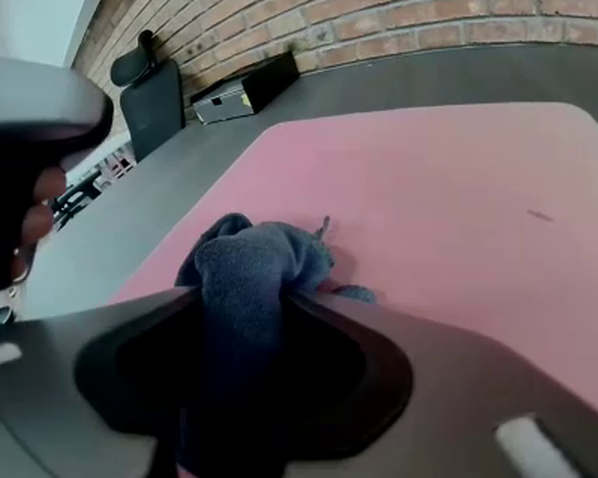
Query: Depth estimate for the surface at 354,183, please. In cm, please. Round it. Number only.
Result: 20
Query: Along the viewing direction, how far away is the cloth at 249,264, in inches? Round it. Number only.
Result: 4
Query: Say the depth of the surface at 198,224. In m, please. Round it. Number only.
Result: 0.23
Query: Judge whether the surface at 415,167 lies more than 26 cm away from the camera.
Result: No
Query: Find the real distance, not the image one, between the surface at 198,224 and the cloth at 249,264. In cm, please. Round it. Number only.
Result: 16
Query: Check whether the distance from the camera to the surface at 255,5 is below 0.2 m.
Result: No
